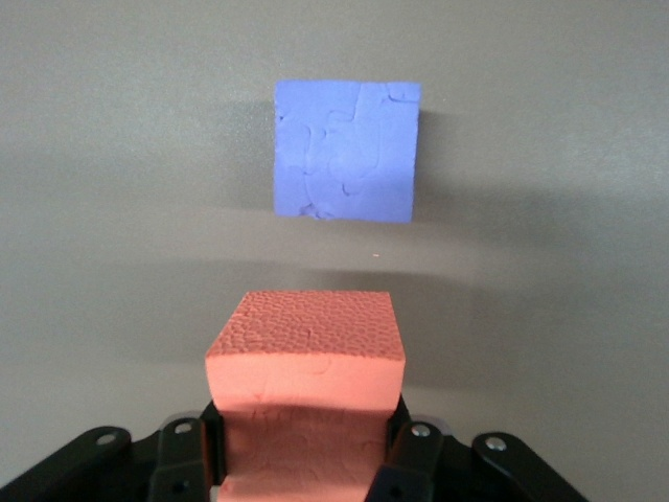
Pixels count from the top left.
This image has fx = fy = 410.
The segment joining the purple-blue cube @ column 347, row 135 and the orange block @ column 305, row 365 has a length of 10cm.
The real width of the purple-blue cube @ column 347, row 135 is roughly 6cm.
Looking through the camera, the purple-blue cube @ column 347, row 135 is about 17cm away.
